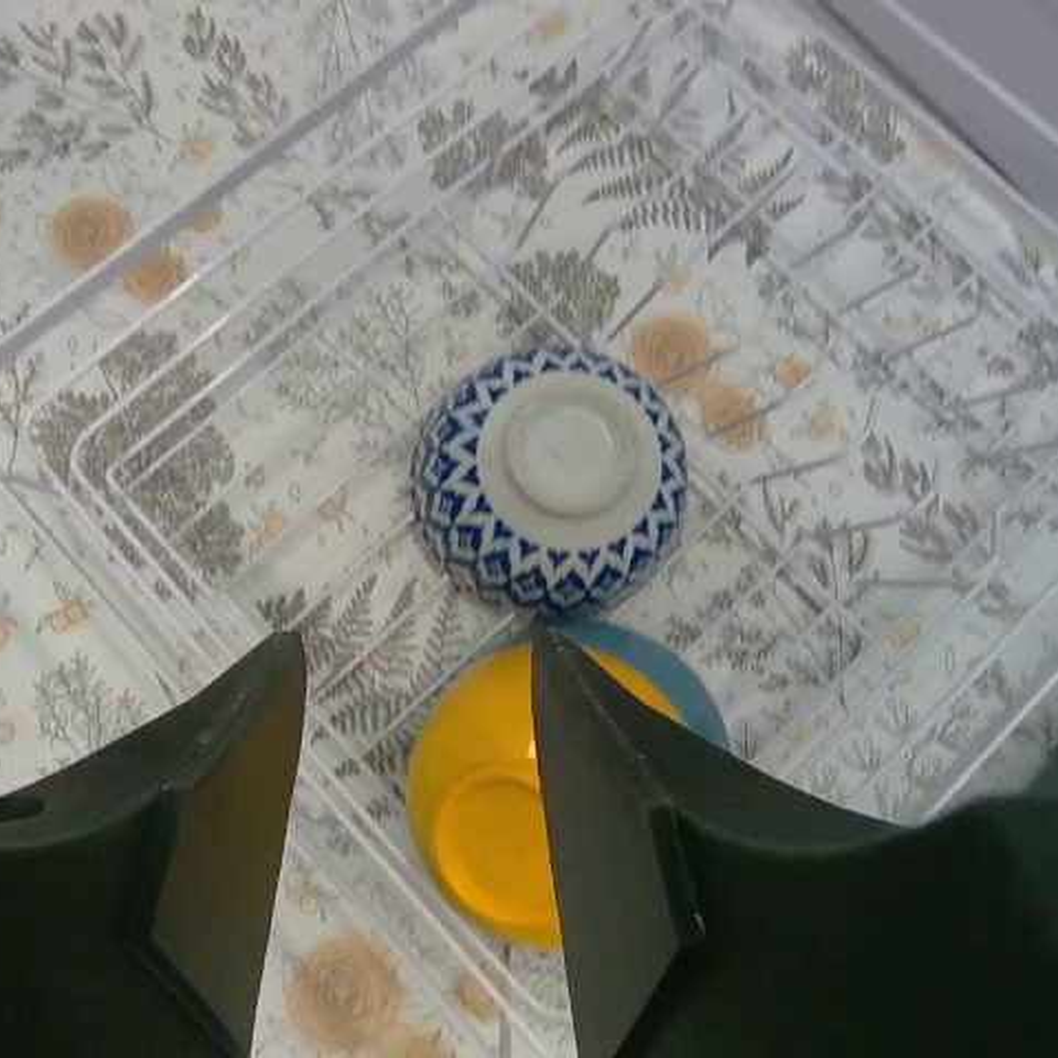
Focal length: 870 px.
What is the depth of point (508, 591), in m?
0.339
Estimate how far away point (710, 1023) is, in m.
0.064
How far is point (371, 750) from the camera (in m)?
0.367
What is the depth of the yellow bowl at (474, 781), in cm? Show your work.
Physical size: about 8.5 cm
Edges: (463, 674), (489, 931)
Apparent size = sqrt((489 - 463)^2 + (931 - 674)^2) = 258 px
Depth = focal length * physical size / apparent size = 870 * 8.5 / 258 = 28.7 cm
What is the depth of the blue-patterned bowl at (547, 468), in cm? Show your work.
Physical size: about 10.6 cm
Edges: (413, 482), (684, 482)
Apparent size = 684 - 413 = 271 px
Depth = focal length * physical size / apparent size = 870 * 10.6 / 271 = 34.0 cm
